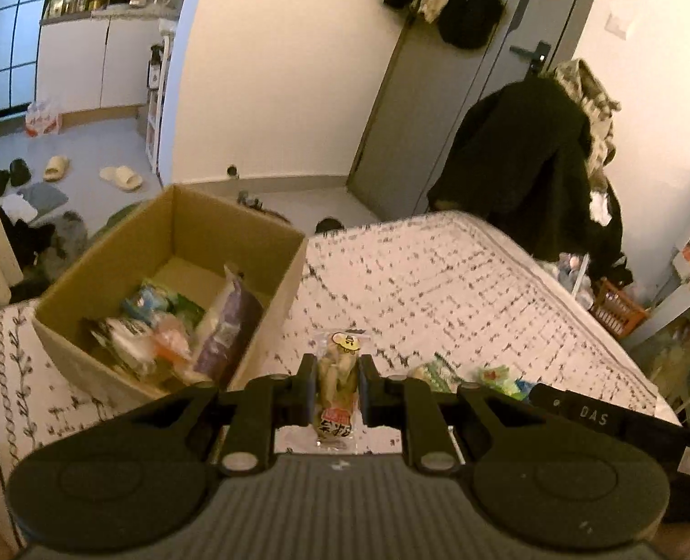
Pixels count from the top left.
Depth-wise, how much farther is point x=455, y=200 than point x=73, y=346? A rough figure will do. about 56 cm
Point x=77, y=150 — depth? A rough figure will do. about 124 cm
Length of the straight line joining point x=310, y=40 and point x=73, y=346? A rough figure will do. about 131 cm
For this image, determine the depth of point x=178, y=210. A rough figure will do. about 31 cm
So how far away from us is point x=415, y=146 in this picture? A rough figure will do. about 135 cm
How far is point x=310, y=40 from where the picture was taken? A rough figure will do. about 105 cm
need distance point x=455, y=200 to point x=77, y=150
A rough figure will do. about 178 cm
Measure the straight-line distance from point x=415, y=146 to point x=178, y=210. A rough figure will do. about 124 cm
